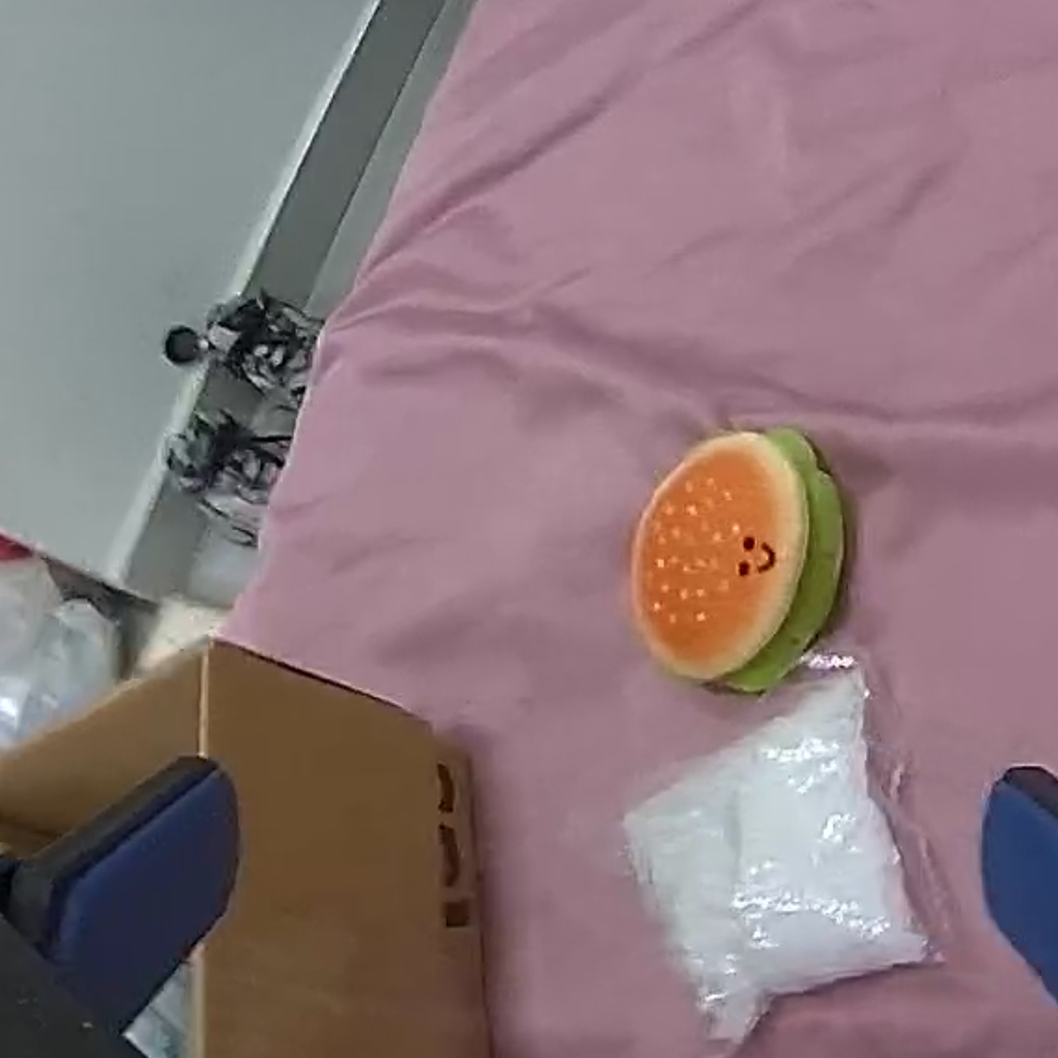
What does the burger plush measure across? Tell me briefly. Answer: About 5.5 cm across.
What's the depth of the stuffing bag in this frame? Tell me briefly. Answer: Around 28.6 cm.
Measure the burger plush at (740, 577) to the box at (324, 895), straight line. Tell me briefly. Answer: I get 12.8 cm.
